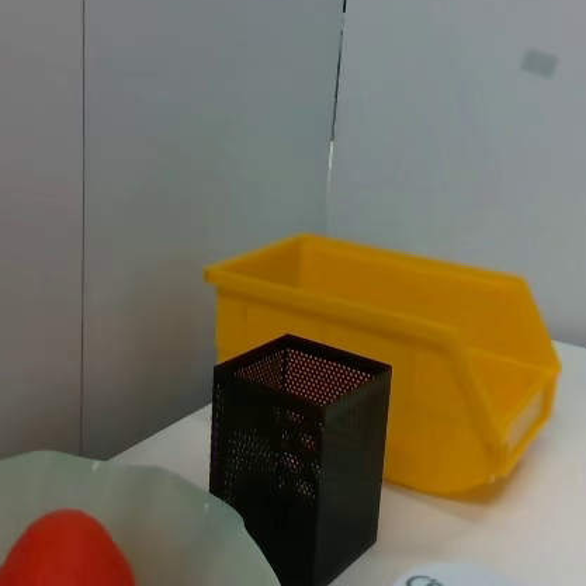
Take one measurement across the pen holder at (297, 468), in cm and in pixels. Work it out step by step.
True span: about 9.6 cm
Edges: (210, 453), (383, 468)
Span in the image = sqrt((383 - 210)^2 + (468 - 453)^2) = 174 px
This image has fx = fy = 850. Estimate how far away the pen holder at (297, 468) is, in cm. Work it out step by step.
Depth = focal length * true span / span in the image = 850 * 9.6 / 174 = 46.9 cm
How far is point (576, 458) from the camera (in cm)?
60.3
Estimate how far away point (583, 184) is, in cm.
81.3
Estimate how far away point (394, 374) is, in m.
0.528
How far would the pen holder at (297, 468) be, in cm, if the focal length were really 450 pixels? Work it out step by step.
Depth = focal length * true span / span in the image = 450 * 9.6 / 174 = 24.8 cm
